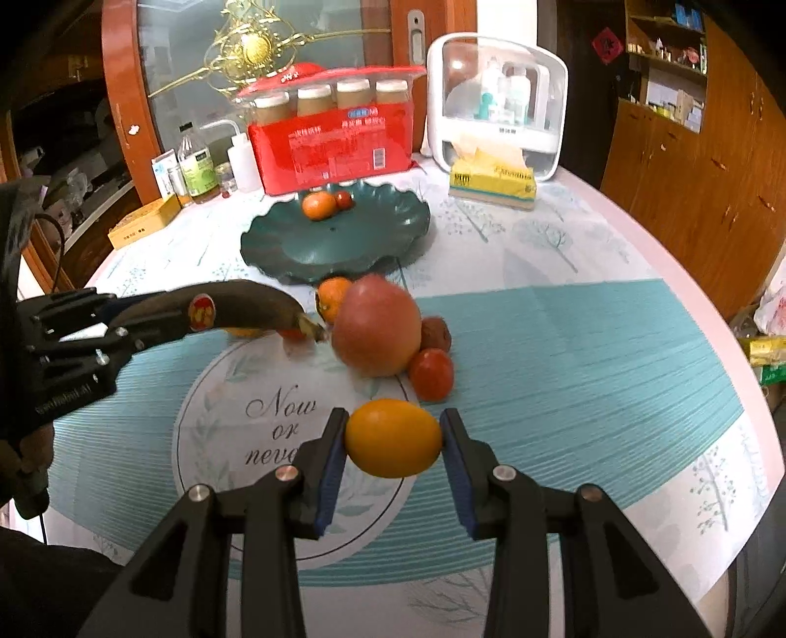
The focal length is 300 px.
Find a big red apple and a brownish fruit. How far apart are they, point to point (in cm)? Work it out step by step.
Big red apple: at (376, 324), depth ≈ 19.2 cm
Brownish fruit: at (436, 335), depth ≈ 22.0 cm
Gap across the image ≈ 4.3 cm
Depth gap = 22.0 - 19.2 = 2.8 cm
Straight-line distance = √(gap across the image² + depth gap²) = √(4.3² + 2.8²) = 5.1 cm
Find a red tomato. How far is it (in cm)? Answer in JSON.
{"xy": [433, 374], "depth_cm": 19.7}
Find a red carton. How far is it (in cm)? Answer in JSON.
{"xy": [334, 147], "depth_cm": 43.2}
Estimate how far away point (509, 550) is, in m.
0.050
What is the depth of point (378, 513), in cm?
16.5
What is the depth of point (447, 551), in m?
0.147
